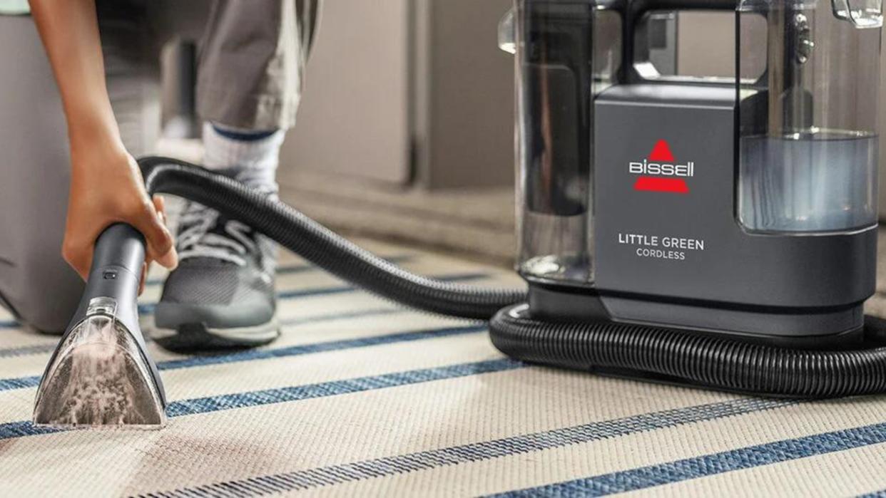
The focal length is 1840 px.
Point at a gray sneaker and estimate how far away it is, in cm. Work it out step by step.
Pixel: (218, 286)
Opposite edges: (211, 350), (223, 216)
Span in the image = sqrt((223 - 211)^2 + (350 - 216)^2) = 135 px
True span: about 12.2 cm
Distance from the camera = focal length * true span / span in the image = 1840 * 12.2 / 135 = 166.3 cm
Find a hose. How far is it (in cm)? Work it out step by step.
Pixel: (322, 242)
Opposite edges: (138, 163), (491, 314)
Span in the image = sqrt((491 - 138)^2 + (314 - 163)^2) = 384 px
True span: about 36.2 cm
Distance from the camera = focal length * true span / span in the image = 1840 * 36.2 / 384 = 173.5 cm
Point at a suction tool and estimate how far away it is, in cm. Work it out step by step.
Pixel: (105, 350)
Opposite edges: (92, 425), (124, 226)
Span in the image = sqrt((124 - 92)^2 + (425 - 226)^2) = 202 px
True span: about 15.0 cm
Distance from the camera = focal length * true span / span in the image = 1840 * 15.0 / 202 = 136.6 cm
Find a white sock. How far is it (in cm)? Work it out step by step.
Pixel: (244, 154)
Opposite edges: (203, 138), (277, 167)
Span in the image = sqrt((277 - 203)^2 + (167 - 138)^2) = 79 px
True span: about 7.6 cm
Distance from the camera = focal length * true span / span in the image = 1840 * 7.6 / 79 = 177.0 cm
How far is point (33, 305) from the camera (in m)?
1.683
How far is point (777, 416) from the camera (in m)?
1.455
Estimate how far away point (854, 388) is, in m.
1.477
